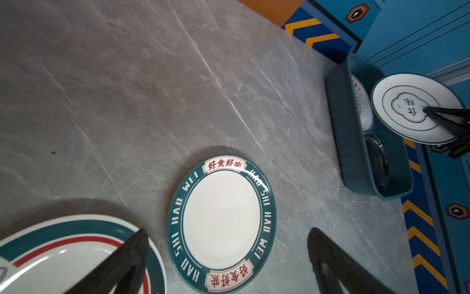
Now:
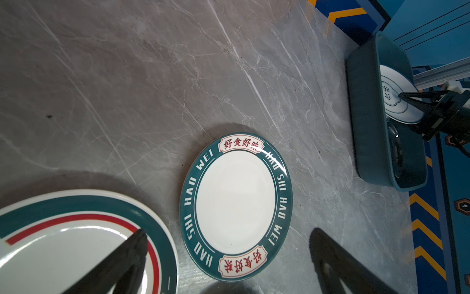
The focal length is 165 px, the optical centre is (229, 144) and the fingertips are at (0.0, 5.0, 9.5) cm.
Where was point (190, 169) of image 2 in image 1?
[176, 190]
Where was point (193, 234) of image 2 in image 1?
[180, 251]
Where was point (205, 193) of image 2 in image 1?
[192, 211]
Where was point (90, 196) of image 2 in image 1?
[87, 220]
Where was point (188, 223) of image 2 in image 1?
[176, 241]
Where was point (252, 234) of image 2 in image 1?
[238, 249]
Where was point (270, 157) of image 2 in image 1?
[252, 174]
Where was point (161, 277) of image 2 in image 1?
[150, 293]
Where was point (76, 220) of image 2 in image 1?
[74, 242]
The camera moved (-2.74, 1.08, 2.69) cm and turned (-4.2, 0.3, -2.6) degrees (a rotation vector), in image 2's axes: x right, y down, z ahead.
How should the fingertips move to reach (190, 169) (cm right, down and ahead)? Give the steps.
In image 1: (176, 190)
Lens distortion: small
Without the rotation = (176, 190) rotated by (4.2, -0.3, 2.6) degrees = (174, 175)
Shift in x = 174 - 190 = -16 px
Pixels from centre = 174 - 229 = -55 px
Depth = (focal length * move right - pixels from centre * move ahead) / shift = (165 * (-2.74) - (-55) * 2.69) / (-16) = (-452.1 - (-147.95)) / (-16) = -304.15 / (-16) = 19.0 cm
Right of the camera: about -4.6 cm
Down from the camera: about 2.7 cm
From the fingertips = (right, down, depth) - fingertips = (-4.6, 2.7, 19.0) - (0.0, 5.0, 9.5) = (-4.6, -2.3, 9.5) cm
Would the fingertips close on that exact spot? no
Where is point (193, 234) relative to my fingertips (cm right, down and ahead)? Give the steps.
In image 1: (180, 251)
Lens distortion: small
Without the rotation = (180, 251) rotated by (4.2, -0.3, 2.6) degrees = (177, 233)
Shift in x = 177 - 193 = -16 px
Pixels from centre = 177 - 229 = -52 px
Depth = (focal length * move right - pixels from centre * move ahead) / shift = (165 * (-2.74) - (-52) * 2.69) / (-16) = (-452.1 - (-139.88)) / (-16) = -312.22 / (-16) = 19.5 cm
Right of the camera: about -4.3 cm
Down from the camera: about 9.9 cm
From the fingertips = (right, down, depth) - fingertips = (-4.3, 9.9, 19.5) - (0.0, 5.0, 9.5) = (-4.3, 4.9, 10.0) cm
Would the fingertips close on that exact spot? no
